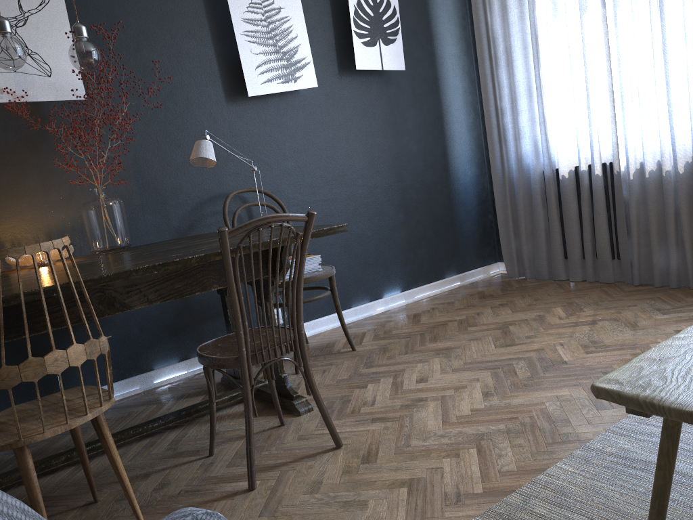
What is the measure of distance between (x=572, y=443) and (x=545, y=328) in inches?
49.9

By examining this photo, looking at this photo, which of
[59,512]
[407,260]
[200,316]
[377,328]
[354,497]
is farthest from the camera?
[407,260]

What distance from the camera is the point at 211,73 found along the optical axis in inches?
126

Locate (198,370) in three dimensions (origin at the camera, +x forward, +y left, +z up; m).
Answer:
(3.18, 0.78, -0.53)

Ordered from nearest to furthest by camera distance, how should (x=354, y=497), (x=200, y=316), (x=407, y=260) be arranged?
(x=354, y=497), (x=200, y=316), (x=407, y=260)

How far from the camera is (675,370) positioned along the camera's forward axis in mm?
860

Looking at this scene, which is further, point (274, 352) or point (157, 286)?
point (157, 286)

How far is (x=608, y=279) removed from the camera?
373 cm

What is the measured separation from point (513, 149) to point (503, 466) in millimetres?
2802

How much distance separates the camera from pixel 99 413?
64.7 inches

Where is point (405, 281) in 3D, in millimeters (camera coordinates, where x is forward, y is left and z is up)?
(4077, -402, -80)

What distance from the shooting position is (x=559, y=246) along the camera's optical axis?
13.0 feet

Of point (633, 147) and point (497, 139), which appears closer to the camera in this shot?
point (633, 147)

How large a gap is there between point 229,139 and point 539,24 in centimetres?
210

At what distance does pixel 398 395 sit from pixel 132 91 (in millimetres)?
1959

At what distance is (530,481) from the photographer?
64.5 inches

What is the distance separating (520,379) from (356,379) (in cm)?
72

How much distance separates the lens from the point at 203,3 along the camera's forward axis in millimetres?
3171

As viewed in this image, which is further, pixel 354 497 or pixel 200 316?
pixel 200 316

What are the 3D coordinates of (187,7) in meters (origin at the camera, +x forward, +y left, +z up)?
(3.12, 0.83, 1.36)

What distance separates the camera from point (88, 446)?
7.31 feet

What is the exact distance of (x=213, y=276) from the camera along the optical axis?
218 cm

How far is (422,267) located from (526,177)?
0.93m
